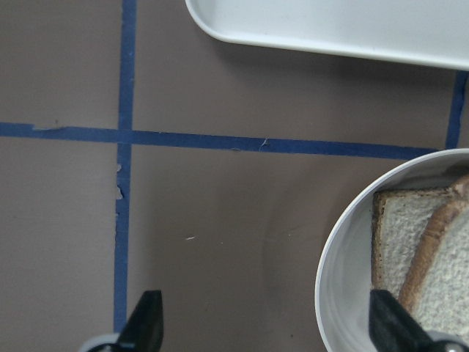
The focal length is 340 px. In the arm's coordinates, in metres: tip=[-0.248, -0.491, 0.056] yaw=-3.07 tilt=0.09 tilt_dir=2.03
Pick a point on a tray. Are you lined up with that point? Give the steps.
Tray: at (422, 32)
Spot straight below the gripper: (252, 246)
Gap right in the picture ≈ 0.100 m
Gap up in the picture ≈ 0.133 m
Picture right, in the arm's axes = (cos(yaw), sin(yaw)) = (cos(-3.07), sin(-3.07)) = (-0.997, -0.072)
Picture up, in the arm's axes = (-sin(yaw), cos(yaw)) = (0.072, -0.997)
Move = gap right × picture right + gap up × picture up = 0.100 × (-0.997, -0.072) + 0.133 × (0.072, -0.997) = (-0.090, -0.140) m
Goal = tip + move = (-0.248, -0.491) + (-0.090, -0.140) = (-0.338, -0.631) m
Length of the move = √((-0.090)² + (-0.140)²) = 0.166 m
Lined up (within 0.02 m)? 0.166 ≥ 0.02, so no
